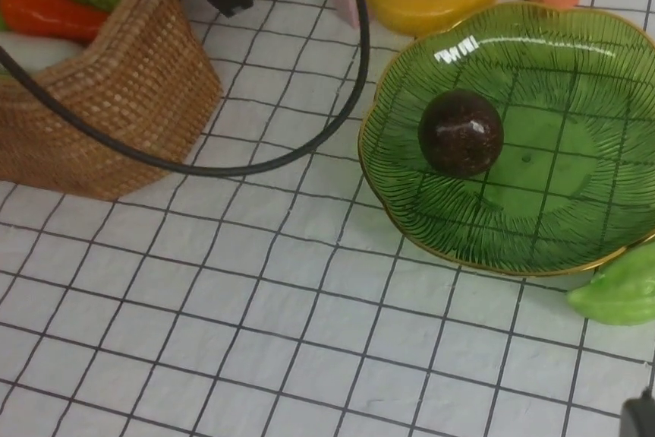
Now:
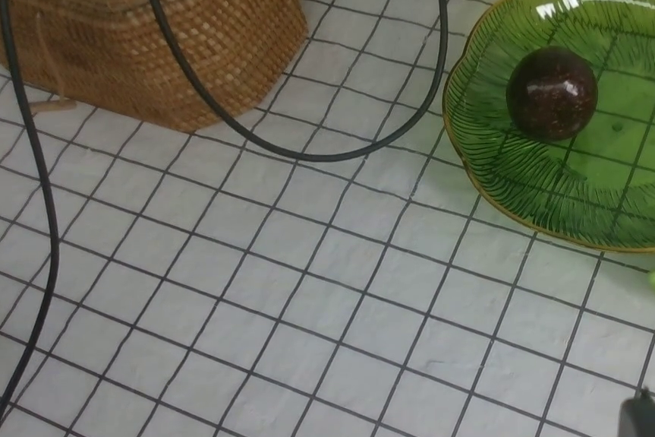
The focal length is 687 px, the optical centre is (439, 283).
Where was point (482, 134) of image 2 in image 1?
[400, 175]
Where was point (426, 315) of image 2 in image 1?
[363, 355]
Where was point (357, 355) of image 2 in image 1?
[298, 403]
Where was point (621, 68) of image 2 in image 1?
[525, 102]
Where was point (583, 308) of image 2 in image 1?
[511, 333]
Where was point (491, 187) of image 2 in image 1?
[413, 226]
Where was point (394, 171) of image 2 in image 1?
[319, 219]
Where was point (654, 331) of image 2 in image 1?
[579, 347]
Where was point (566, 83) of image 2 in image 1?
[472, 123]
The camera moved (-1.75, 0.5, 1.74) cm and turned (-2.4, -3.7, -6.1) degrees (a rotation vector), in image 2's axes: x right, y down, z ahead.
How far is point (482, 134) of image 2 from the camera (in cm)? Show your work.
Match in image 1: (400, 175)
Lens distortion: small
Corrected for the turn = (400, 175) rotated by (2.4, 3.7, 6.1) degrees = (458, 144)
Parallax in x = 458 - 482 = -24 px
Pixels from centre = 458 - 439 = 19 px
Depth = (focal length * move right - pixels from centre * move ahead) / parallax = (687 * (-1.75) - 19 * 1.74) / (-24) = (-1202.25 - 33.06) / (-24) = -1235.31 / (-24) = 51.5 cm
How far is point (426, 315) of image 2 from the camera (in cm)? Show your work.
Match in image 1: (363, 355)
Lens distortion: small
Corrected for the turn = (363, 355) rotated by (2.4, 3.7, 6.1) degrees = (402, 320)
Parallax in x = 402 - 426 = -24 px
Pixels from centre = 402 - 439 = -37 px
Depth = (focal length * move right - pixels from centre * move ahead) / parallax = (687 * (-1.75) - (-37) * 1.74) / (-24) = (-1202.25 - (-64.38)) / (-24) = -1137.87 / (-24) = 47.4 cm
